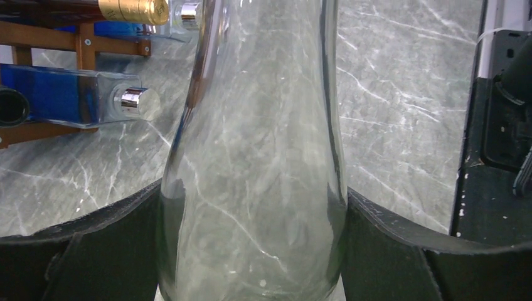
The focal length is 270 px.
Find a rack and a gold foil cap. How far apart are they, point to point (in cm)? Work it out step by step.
Rack: at (22, 37), depth ≈ 28.5 cm
Gold foil cap: at (148, 12), depth ≈ 26.2 cm
Gap across the image ≈ 14.4 cm
Depth gap = 28.5 - 26.2 = 2.3 cm
Distance = √(gap across the image² + depth gap²) = √(14.4² + 2.3²) = 14.6 cm
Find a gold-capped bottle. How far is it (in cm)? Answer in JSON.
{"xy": [52, 14], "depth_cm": 29.0}
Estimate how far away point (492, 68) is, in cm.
30.4
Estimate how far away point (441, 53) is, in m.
0.340
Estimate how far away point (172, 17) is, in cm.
35.3
